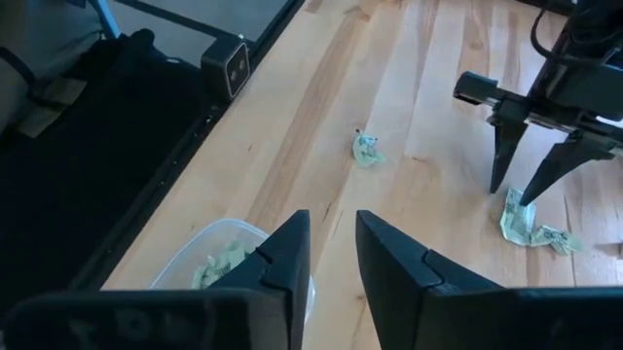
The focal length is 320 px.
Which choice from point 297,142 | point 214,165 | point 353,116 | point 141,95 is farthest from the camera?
point 141,95

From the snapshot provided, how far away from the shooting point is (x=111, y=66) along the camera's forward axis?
52.1 centimetres

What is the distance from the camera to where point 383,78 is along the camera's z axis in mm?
389

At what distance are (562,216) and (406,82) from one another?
8.64 inches

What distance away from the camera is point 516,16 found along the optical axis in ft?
1.70

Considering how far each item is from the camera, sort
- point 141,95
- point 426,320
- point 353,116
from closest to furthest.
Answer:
point 426,320
point 353,116
point 141,95

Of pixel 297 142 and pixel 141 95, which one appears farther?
pixel 141 95

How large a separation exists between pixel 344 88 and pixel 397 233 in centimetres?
30.4

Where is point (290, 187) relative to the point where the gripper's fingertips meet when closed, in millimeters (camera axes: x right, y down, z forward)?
(-28, -6, 182)

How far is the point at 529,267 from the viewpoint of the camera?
283 mm

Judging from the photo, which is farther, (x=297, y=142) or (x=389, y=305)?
(x=297, y=142)

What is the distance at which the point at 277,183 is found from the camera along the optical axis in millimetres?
292

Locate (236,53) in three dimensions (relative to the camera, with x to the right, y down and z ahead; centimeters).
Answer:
(-7.0, -11.3, 30.1)

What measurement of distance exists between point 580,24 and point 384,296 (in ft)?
0.97

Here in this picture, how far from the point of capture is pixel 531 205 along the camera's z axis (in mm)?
316

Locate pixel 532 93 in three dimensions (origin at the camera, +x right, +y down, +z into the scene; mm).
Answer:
(204, -72, 287)

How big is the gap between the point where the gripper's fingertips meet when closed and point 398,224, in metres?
0.19

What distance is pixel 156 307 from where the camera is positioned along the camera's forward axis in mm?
34

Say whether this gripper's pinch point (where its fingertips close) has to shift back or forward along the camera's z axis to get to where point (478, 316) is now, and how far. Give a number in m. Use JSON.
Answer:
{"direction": "back", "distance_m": 0.062}

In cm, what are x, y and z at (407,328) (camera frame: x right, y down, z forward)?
(2.2, 3.4, 7.0)

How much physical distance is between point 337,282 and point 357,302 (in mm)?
22

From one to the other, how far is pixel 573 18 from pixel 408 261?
0.997ft

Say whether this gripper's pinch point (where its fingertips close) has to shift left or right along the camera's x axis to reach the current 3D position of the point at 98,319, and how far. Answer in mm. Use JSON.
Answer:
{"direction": "left", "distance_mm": 33}

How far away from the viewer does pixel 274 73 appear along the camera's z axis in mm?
366

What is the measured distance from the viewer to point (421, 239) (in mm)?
283

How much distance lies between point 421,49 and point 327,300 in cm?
35.5
